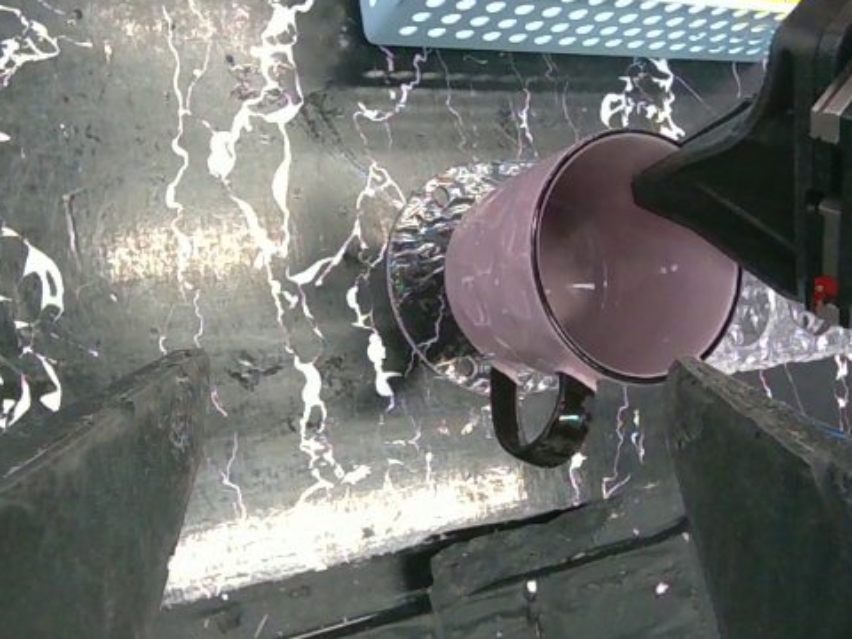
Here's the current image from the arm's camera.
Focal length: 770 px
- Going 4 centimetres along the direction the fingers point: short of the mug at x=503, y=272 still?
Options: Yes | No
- Yes
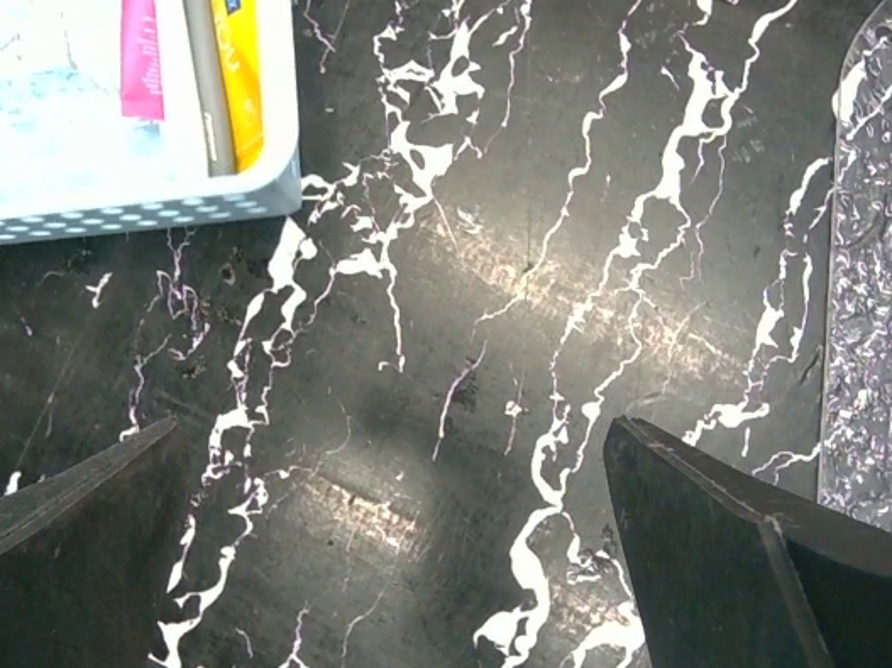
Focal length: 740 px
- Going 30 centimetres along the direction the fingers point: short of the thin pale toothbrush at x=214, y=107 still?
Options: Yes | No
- No
